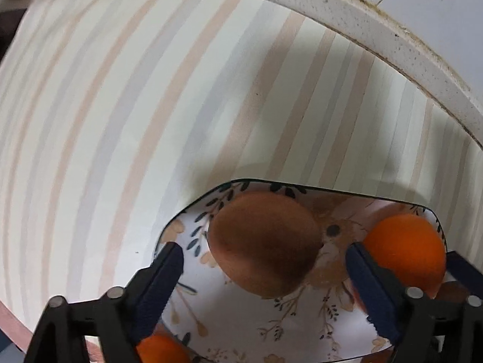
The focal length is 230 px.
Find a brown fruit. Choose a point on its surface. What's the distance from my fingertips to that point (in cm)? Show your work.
Where the fingertips would meet: pixel (263, 240), depth ≈ 13.1 cm
Brown fruit: pixel (266, 243), depth ≈ 10.9 cm
Ahead = object depth − fingertip depth = 10.9 − 13.1 = -2.2 cm
Right of the fingertips ≈ 0.1 cm
Down from the fingertips ≈ -0.4 cm
Total distance = √(ahead² + right² + down²) = √((-2.2)² + 0.1² + (-0.4)²) = 2.2 cm
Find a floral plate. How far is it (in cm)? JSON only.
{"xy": [300, 333], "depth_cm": 17.5}
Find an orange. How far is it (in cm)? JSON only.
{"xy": [405, 249], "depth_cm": 12.4}
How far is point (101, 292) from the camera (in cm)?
15.7
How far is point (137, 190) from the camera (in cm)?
16.5
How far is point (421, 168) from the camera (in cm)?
20.5
